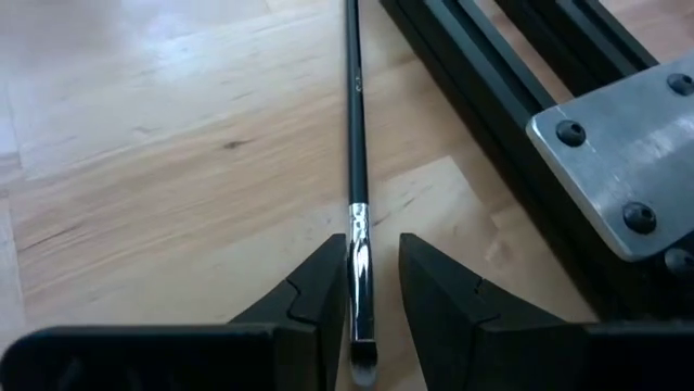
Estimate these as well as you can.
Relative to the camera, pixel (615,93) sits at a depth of 10.8 cm.
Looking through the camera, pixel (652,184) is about 9.6 cm away.
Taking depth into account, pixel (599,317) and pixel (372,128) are 9.9 cm apart.
